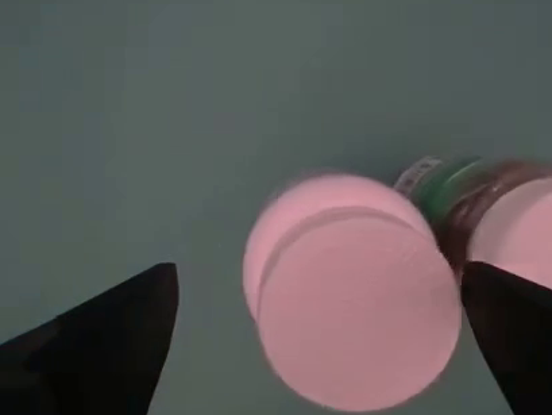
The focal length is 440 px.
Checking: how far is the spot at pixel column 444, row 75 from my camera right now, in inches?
9.2 in.
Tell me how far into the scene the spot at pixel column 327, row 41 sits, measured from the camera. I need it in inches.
9.1 in.
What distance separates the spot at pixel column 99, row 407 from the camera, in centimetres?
7.2 cm.
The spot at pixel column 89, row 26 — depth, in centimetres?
23.0 cm.
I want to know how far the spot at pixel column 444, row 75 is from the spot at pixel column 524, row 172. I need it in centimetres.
11.4 cm.
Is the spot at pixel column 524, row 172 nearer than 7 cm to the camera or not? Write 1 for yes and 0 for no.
0
